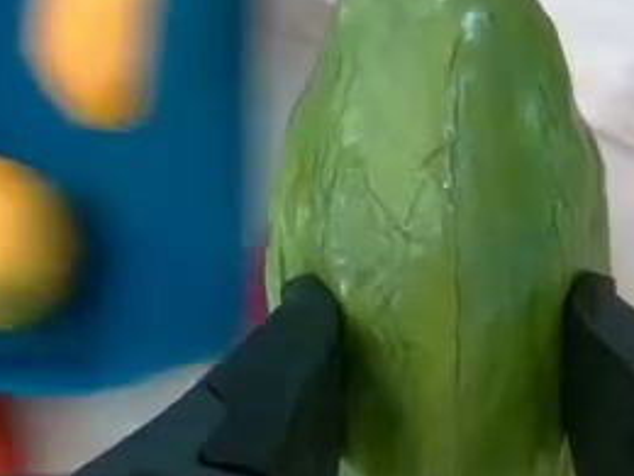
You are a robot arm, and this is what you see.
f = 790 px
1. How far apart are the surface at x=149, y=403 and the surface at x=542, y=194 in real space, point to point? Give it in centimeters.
About 22.3 cm
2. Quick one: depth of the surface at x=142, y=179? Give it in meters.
About 0.302 m
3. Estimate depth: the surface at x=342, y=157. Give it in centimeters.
About 10.0 cm
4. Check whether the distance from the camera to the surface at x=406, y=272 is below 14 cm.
Yep
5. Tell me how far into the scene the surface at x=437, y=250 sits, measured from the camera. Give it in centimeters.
About 9.3 cm
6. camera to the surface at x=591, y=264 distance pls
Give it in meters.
About 0.104 m
